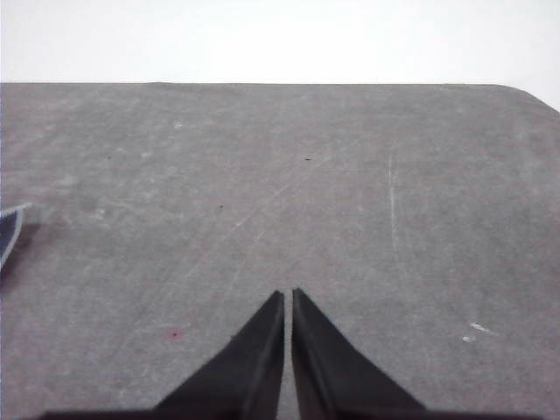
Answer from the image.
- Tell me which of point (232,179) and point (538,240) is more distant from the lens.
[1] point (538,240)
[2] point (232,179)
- 2
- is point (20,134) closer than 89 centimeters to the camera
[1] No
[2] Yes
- 2
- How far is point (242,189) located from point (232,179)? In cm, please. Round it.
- 2 centimeters.
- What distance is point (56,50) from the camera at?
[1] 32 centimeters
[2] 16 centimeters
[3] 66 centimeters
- 3
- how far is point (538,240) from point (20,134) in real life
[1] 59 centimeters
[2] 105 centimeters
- 1
